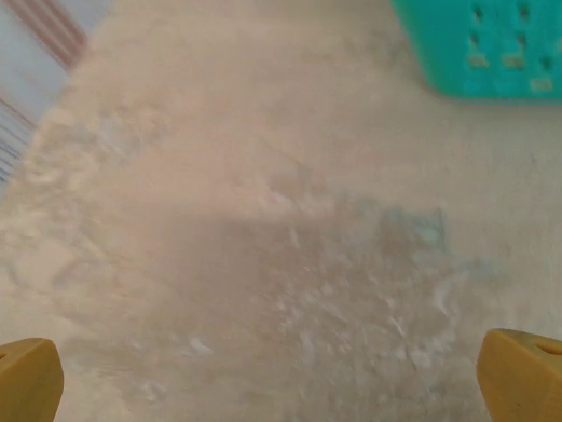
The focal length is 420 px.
Tell me how far it is between the surface at 268,339 and the surface at 295,400. Tell me briefly.
2.2 centimetres
Tell me how far it is between the surface at 78,103 and the surface at 424,207. Tell me briefly.
20.0 centimetres
Tell me how far it is between the surface at 377,420 and the surface at 327,165. Tell me briefly.
9.5 centimetres
